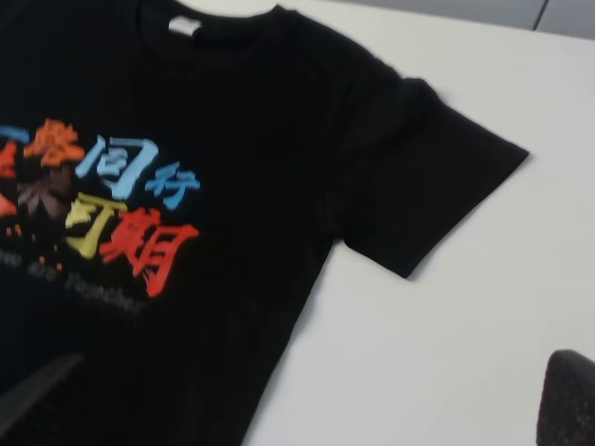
Not the pixel distance, the real one: how far is the spot at pixel (222, 376) from the spot at pixel (137, 201) (mm)?
168 mm
Not the pixel distance, the real one: how far is the spot at pixel (492, 129) from the spot at pixel (472, 74) (mm)?
69 mm
Not the pixel distance, the real one: how far is the spot at pixel (454, 55) from the spot at pixel (27, 75) (mm)?
420 mm
